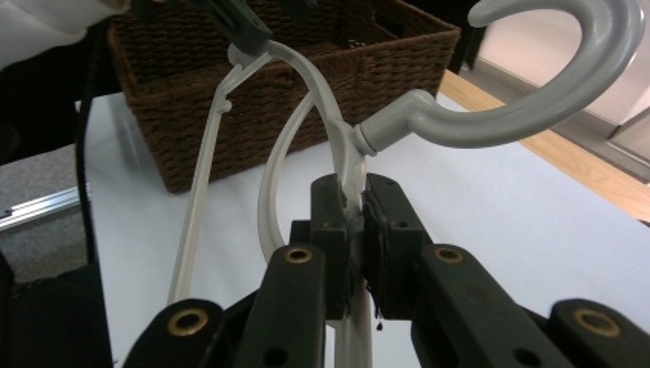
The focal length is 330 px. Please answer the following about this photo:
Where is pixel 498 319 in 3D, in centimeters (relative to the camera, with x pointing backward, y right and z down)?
(-5.3, 2.8, 2.2)

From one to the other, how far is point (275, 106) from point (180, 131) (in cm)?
9.6

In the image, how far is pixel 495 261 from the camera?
0.32 metres

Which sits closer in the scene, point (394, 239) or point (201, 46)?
point (394, 239)

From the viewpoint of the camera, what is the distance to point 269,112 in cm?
34.9

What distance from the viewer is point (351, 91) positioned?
0.39 metres

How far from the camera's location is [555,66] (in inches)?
60.39

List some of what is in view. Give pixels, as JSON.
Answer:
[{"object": "hook", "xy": [538, 108]}]

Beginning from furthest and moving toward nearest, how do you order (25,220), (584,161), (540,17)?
1. (540,17)
2. (25,220)
3. (584,161)

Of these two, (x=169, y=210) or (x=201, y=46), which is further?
(x=201, y=46)

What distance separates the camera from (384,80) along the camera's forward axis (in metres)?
0.40

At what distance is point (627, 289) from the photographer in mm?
301

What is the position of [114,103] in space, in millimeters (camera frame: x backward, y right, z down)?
(-472, -299, -114)

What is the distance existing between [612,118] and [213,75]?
5.572 feet

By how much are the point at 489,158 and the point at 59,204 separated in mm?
1452

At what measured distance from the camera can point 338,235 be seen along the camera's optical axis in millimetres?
78

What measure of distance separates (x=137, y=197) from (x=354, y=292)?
0.34m

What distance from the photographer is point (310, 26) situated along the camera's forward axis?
0.59 meters
